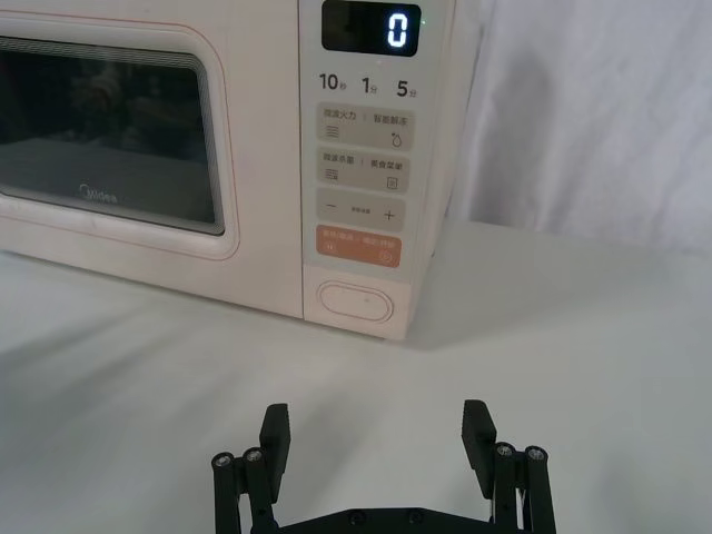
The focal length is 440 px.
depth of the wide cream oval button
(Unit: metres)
0.319 metres
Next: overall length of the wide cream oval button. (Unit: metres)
0.057 metres
